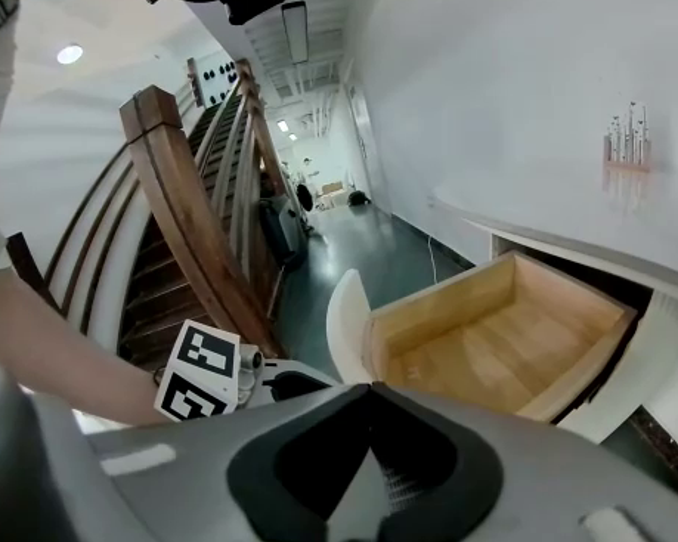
Input: Checking: how far is the spot at <315, 83> from my camera right now?
Output: 10.8 ft.
Input: Checking: how far is the spot at <554, 158> from my camera right now?
Output: 1.6 ft.
Input: Checking: how far is the spot at <275, 86> from my camera right now?
Output: 10.4 ft.
Input: Checking: how far is the spot at <398, 324> from my camera right now?
Output: 1.0 ft.
Input: Checking: how far is the spot at <305, 149> from my camera right now?
Output: 15.3 ft.
